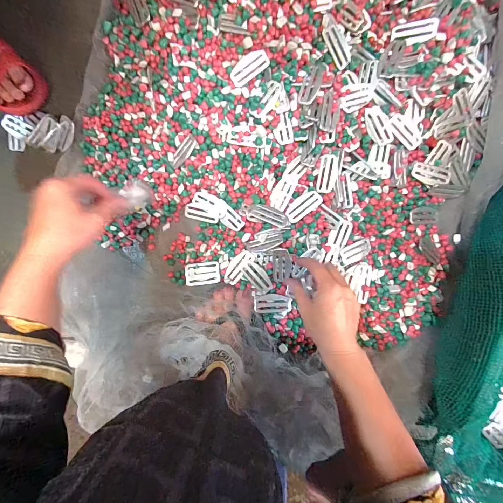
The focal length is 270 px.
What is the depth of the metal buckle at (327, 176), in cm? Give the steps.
Edge pixels: (332, 154), (324, 193)
True size ~ 6.3 cm
Apparent size = sqrt((332 - 324)**2 + (193 - 154)**2) = 40 px
Depth = focal length * true size / apparent size = 270 * 6.3 / 40 = 42.5 cm
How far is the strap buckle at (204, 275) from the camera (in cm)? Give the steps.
Edge pixels: (184, 276), (220, 272)
True size ~ 5.9 cm
Apparent size = sqrt((220 - 184)**2 + (276 - 272)**2) = 36 px
Depth = focal length * true size / apparent size = 270 * 5.9 / 36 = 44.2 cm
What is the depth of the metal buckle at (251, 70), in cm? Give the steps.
Edge pixels: (231, 80), (266, 53)
True size ~ 6.4 cm
Apparent size = sqrt((266 - 231)**2 + (80 - 53)**2) = 44 px
Depth = focal length * true size / apparent size = 270 * 6.4 / 44 = 39.3 cm
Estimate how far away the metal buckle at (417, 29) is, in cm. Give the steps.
Edge pixels: (390, 38), (438, 27)
True size ~ 7.1 cm
Apparent size = sqrt((438 - 390)**2 + (38 - 27)**2) = 49 px
Depth = focal length * true size / apparent size = 270 * 7.1 / 49 = 39.1 cm
